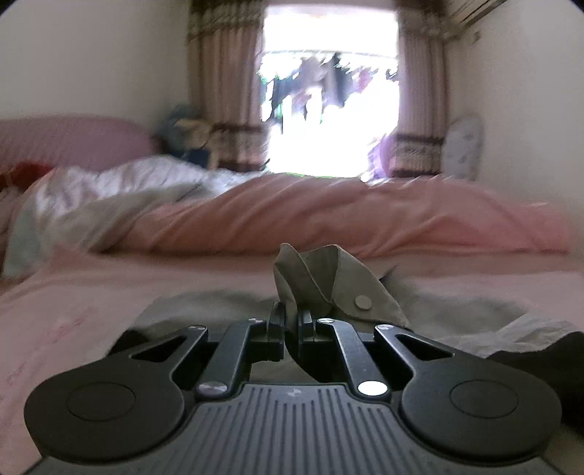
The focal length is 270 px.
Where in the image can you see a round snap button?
[362, 302]

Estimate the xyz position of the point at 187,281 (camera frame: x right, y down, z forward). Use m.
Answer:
(-0.221, 0.066, 0.499)

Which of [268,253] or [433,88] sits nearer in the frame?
[268,253]

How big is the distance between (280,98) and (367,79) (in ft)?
3.118

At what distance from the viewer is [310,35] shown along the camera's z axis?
80.21 inches

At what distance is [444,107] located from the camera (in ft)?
6.787

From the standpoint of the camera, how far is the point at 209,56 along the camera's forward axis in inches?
75.70

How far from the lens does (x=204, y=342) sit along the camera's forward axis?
0.266ft

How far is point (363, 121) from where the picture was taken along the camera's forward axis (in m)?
2.623

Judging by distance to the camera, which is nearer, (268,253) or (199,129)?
(268,253)

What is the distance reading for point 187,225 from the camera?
2.069 ft

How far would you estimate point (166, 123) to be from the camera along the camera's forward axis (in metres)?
2.105

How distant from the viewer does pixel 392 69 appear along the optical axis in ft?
7.173

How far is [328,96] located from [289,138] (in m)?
0.632

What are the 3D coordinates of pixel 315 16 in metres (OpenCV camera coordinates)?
(0.151, -2.176, 1.864)

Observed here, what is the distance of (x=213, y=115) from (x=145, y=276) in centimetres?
214.2

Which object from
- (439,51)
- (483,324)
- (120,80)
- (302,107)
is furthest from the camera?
(302,107)

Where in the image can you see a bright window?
(328, 102)

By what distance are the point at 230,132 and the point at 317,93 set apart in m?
1.057
